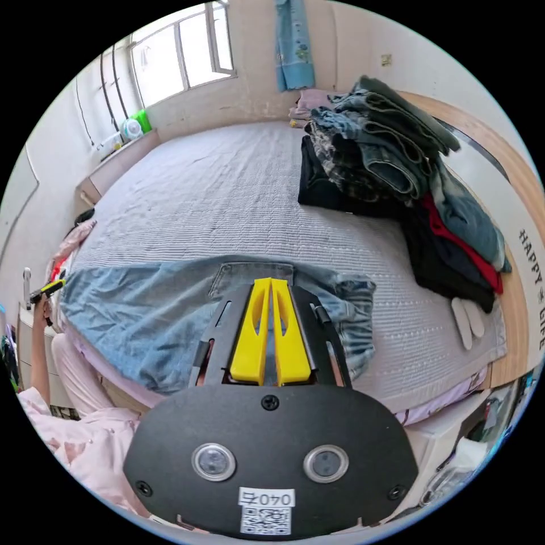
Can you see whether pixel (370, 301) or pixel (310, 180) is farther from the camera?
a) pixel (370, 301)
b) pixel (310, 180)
b
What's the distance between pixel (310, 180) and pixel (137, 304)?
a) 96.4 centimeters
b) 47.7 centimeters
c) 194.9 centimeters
b
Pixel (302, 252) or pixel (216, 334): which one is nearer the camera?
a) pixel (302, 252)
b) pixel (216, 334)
b
